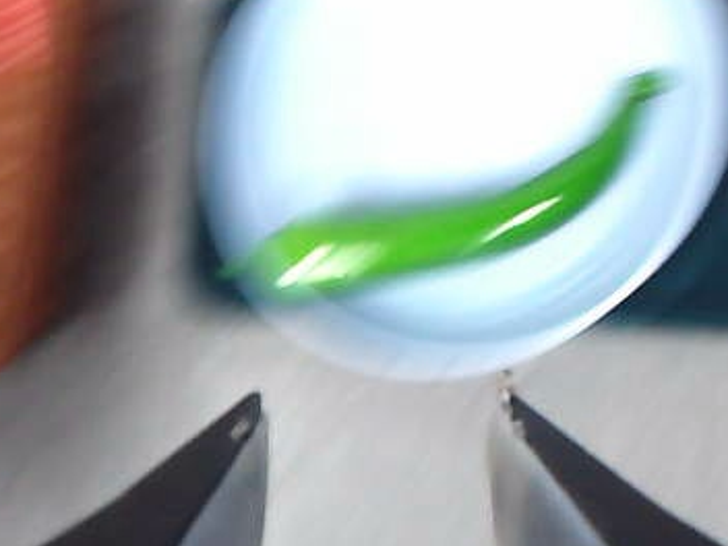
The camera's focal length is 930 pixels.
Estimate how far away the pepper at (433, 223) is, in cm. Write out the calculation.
Actual size ~ 14.8 cm
Opposite edges: (264, 295), (633, 138)
Apparent size = sqrt((633 - 264)**2 + (295 - 138)**2) = 401 px
Depth = focal length * actual size / apparent size = 930 * 14.8 / 401 = 34.3 cm
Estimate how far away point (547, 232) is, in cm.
33.6
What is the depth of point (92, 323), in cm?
43.4
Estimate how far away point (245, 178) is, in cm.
38.0
